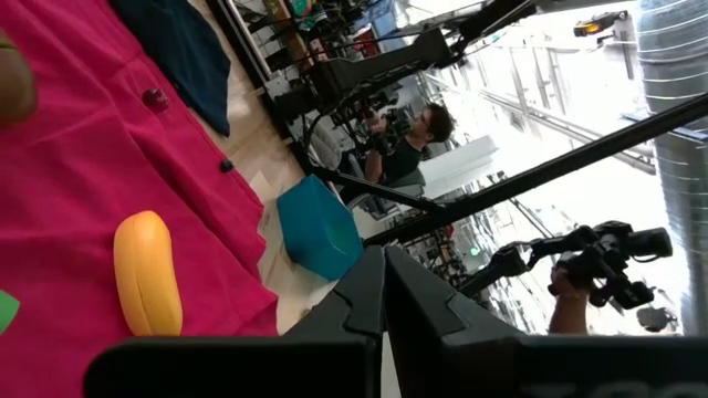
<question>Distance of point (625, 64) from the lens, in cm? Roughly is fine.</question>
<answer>290 cm, roughly.</answer>
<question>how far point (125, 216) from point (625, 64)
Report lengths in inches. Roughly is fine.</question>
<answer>~147 in</answer>
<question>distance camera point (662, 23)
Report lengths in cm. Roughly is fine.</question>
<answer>About 203 cm.</answer>
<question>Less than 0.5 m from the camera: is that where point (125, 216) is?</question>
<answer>Yes</answer>
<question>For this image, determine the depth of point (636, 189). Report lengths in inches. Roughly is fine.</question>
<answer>About 129 in from the camera.</answer>
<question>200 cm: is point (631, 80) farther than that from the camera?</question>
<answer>Yes</answer>
